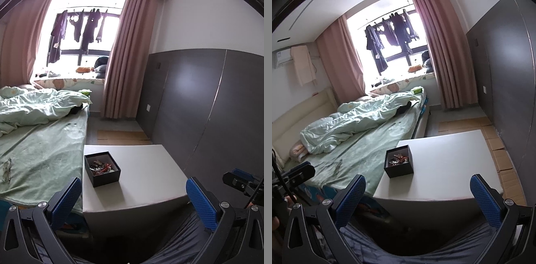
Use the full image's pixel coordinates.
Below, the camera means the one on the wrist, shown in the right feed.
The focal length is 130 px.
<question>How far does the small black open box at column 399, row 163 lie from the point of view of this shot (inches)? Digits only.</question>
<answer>18.6</answer>
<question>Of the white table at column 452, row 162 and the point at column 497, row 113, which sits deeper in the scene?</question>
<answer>point at column 497, row 113</answer>
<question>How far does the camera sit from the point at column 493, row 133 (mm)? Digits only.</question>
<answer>1072</answer>
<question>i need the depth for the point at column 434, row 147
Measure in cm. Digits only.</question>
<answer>54.6</answer>
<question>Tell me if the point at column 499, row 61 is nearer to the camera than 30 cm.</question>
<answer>Nope</answer>
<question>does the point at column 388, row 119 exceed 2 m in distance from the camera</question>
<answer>Nope</answer>
